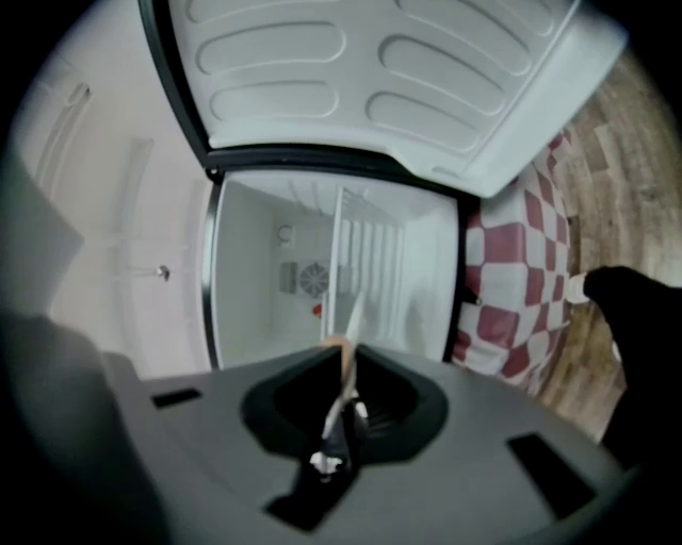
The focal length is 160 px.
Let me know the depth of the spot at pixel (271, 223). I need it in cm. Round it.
Its depth is about 39 cm.
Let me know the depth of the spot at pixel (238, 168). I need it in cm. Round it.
Its depth is about 19 cm.
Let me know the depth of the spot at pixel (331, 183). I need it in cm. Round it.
Its depth is about 24 cm.
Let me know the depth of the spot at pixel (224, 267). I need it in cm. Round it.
Its depth is about 23 cm.
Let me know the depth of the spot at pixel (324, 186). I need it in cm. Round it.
Its depth is about 25 cm.
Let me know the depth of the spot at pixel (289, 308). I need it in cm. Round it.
Its depth is about 42 cm.
